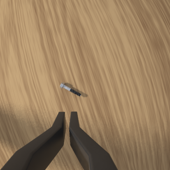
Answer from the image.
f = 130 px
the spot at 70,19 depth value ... 22.5 cm
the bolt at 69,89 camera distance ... 21.6 cm
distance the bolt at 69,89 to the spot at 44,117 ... 7.0 cm
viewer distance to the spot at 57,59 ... 22.5 cm
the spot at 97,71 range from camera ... 22.2 cm
